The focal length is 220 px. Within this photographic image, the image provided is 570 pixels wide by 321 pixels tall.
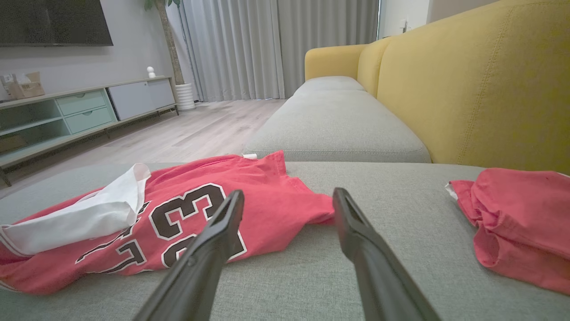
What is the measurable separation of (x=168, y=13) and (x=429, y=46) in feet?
12.392

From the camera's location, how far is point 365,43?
9.930ft

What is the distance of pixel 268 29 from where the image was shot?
315.4 cm

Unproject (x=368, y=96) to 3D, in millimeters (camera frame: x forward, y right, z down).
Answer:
(1189, 455, -443)

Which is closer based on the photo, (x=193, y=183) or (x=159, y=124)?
(x=193, y=183)

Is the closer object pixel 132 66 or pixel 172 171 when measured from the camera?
pixel 172 171

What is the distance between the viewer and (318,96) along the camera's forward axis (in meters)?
1.211

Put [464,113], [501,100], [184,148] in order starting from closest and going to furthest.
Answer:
[501,100], [464,113], [184,148]

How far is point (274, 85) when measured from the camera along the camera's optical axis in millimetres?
3481

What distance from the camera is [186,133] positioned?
6.946ft

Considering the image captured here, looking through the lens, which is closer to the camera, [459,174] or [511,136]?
[459,174]

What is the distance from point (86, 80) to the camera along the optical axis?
2.043 m

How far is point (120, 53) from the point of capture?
2391 mm

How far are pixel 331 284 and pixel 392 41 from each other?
1431mm

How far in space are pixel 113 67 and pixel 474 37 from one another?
3.072 m

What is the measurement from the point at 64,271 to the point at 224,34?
3910mm

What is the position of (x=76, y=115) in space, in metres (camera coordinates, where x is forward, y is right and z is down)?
(1.728, -1.703, -0.515)

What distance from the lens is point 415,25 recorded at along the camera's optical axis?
156.6 centimetres

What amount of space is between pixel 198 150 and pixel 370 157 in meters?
1.392

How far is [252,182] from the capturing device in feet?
0.989

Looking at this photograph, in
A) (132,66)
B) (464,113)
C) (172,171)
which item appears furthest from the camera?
(132,66)

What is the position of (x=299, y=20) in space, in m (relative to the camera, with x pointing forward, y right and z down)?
(3.043, 0.198, -2.221)

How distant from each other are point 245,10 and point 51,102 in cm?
266.8
